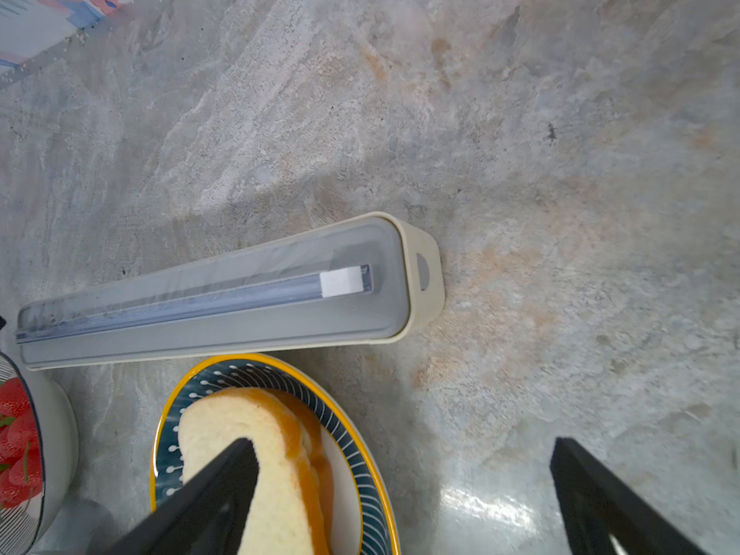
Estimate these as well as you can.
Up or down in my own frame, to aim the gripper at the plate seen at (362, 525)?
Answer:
Down
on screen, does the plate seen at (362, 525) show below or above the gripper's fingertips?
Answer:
Below
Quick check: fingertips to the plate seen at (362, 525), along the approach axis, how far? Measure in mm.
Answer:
Roughly 45 millimetres
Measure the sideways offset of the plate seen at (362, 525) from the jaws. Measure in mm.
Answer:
Left by 30 millimetres
